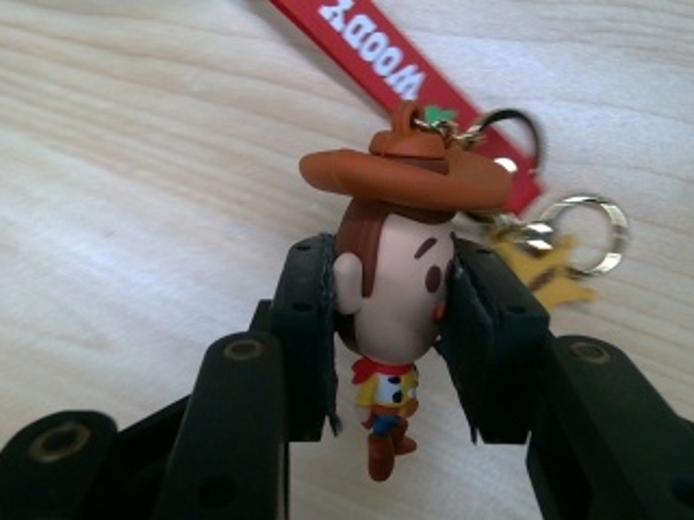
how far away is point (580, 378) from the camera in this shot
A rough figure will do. about 7 cm
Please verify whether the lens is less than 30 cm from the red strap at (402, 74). yes
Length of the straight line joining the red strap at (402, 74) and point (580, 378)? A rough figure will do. about 9 cm
